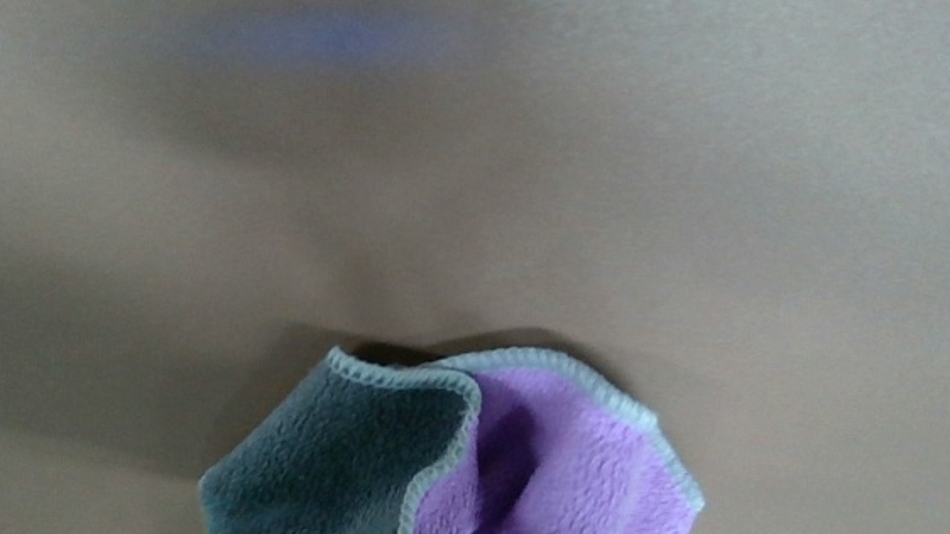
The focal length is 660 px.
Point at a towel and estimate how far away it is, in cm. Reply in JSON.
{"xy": [555, 501], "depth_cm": 16.8}
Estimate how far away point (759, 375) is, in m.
0.181
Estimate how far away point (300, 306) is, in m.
0.166
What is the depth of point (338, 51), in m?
0.137
